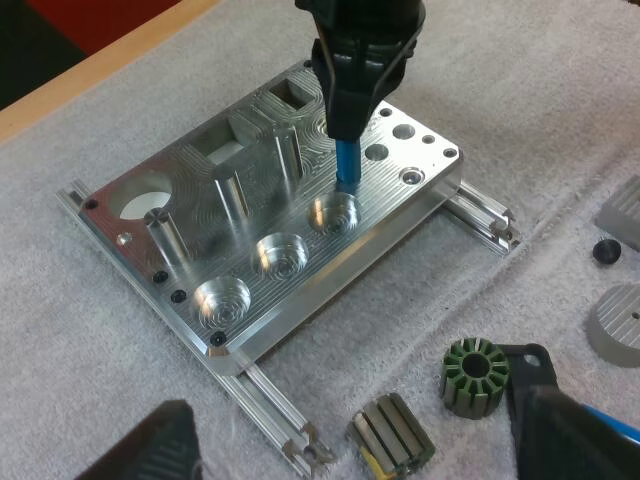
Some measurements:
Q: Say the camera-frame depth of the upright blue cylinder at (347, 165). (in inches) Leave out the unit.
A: 16.7
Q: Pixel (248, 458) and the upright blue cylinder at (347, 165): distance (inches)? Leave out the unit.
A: 8.0
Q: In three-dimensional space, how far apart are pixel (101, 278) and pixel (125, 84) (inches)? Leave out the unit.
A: 9.2
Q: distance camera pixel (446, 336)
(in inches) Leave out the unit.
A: 16.6
